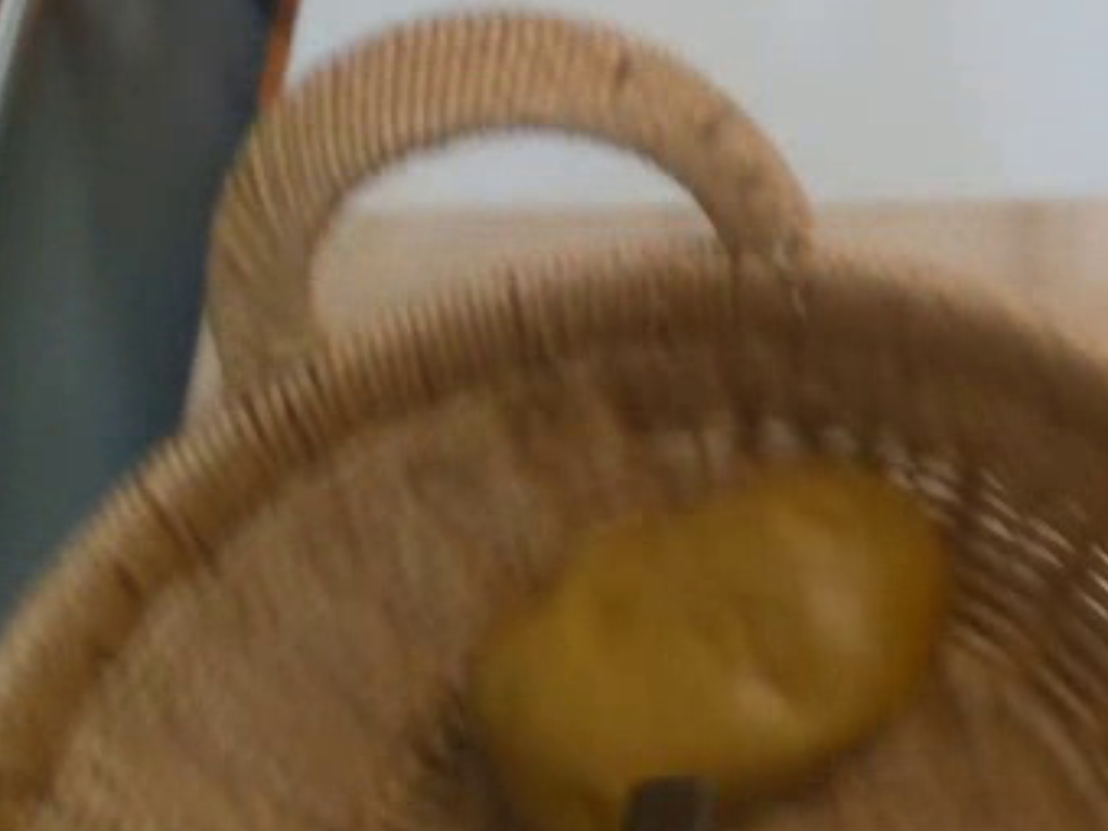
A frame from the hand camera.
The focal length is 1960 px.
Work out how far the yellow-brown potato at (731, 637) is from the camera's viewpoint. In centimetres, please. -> approximately 35.0 centimetres
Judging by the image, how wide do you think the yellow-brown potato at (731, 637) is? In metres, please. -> approximately 0.054 metres
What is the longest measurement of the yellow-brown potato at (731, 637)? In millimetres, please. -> approximately 90 millimetres
